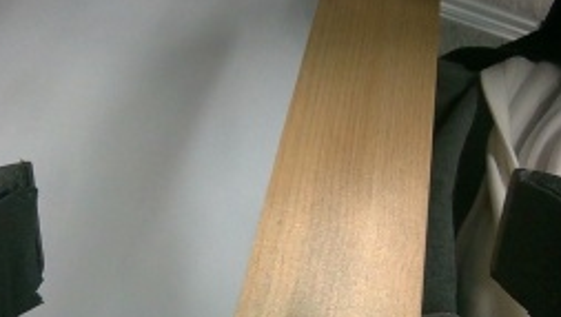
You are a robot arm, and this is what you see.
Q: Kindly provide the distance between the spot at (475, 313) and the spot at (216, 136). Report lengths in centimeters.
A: 11.2 centimetres.
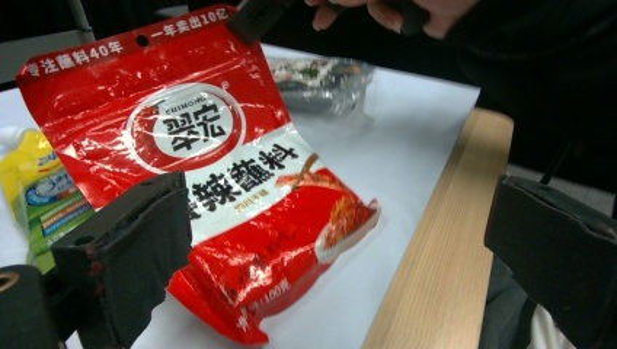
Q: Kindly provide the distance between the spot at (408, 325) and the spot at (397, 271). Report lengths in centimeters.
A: 3.3 centimetres.
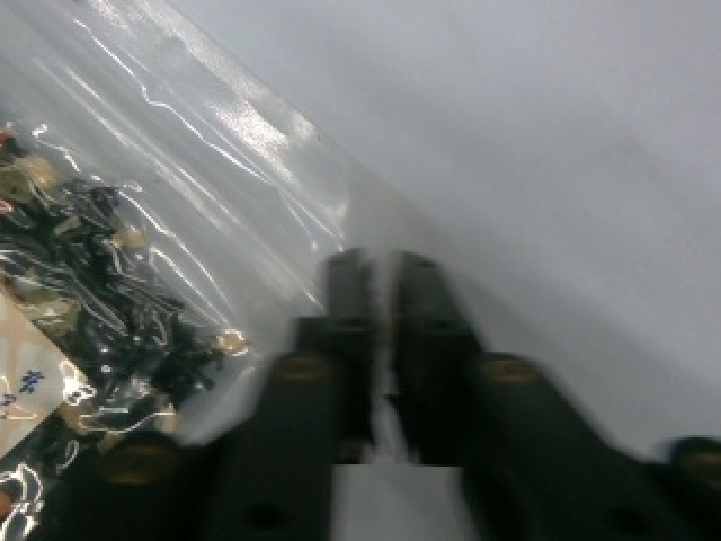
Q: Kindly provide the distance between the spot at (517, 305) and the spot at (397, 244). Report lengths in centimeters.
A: 3.6 centimetres.
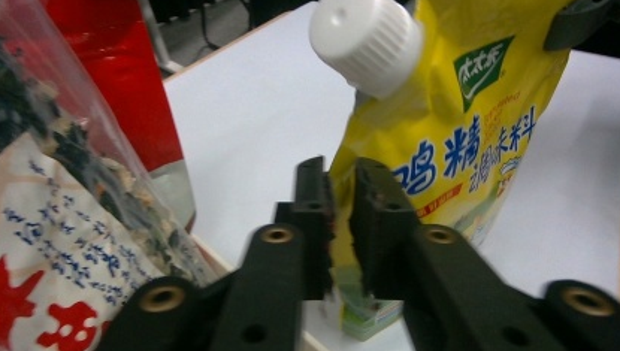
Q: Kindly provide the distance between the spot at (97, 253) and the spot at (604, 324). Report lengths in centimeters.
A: 11.7 centimetres.
